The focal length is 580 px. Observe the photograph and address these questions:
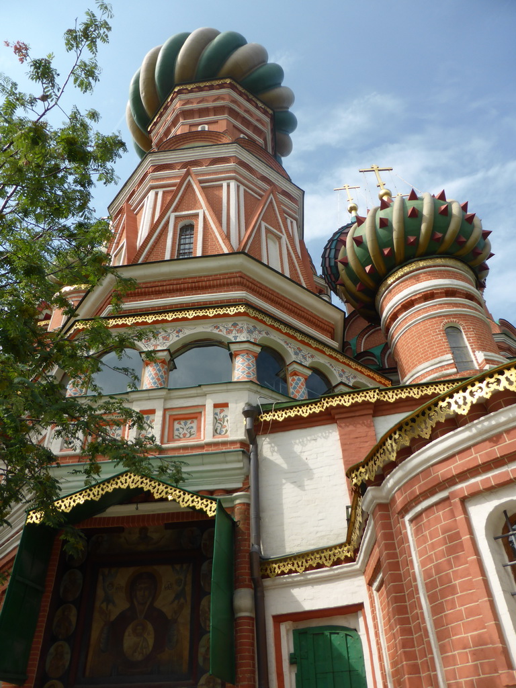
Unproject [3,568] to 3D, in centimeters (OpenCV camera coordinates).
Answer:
(-343, 302, 784)

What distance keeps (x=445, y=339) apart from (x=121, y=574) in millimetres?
6959

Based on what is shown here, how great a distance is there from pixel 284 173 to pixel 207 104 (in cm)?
357

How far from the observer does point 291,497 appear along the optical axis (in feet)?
24.3

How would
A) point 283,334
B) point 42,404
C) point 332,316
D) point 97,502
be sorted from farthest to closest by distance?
point 332,316 > point 283,334 > point 97,502 > point 42,404

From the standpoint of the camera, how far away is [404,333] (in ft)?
38.0

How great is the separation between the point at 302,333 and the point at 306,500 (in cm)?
353

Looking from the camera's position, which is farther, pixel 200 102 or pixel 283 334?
pixel 200 102

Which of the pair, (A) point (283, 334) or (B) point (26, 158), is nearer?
(B) point (26, 158)

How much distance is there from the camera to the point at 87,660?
22.7ft

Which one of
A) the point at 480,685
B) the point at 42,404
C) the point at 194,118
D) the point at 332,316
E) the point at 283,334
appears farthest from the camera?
the point at 194,118

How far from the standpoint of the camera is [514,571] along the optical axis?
13.2ft

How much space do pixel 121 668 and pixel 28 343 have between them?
3.96 metres

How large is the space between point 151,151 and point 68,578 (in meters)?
11.4

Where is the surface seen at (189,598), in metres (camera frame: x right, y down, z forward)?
(-0.85, 3.13, 7.18)

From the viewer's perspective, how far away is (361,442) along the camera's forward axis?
7613mm

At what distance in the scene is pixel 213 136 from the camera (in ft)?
51.5

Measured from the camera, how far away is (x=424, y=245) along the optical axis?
479 inches

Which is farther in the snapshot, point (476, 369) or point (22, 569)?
point (476, 369)

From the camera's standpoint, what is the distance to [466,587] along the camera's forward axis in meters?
4.02

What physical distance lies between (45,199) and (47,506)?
3.53 m

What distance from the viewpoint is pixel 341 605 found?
20.8 feet

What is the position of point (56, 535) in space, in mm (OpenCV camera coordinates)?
(-2570, 2442, 7422)
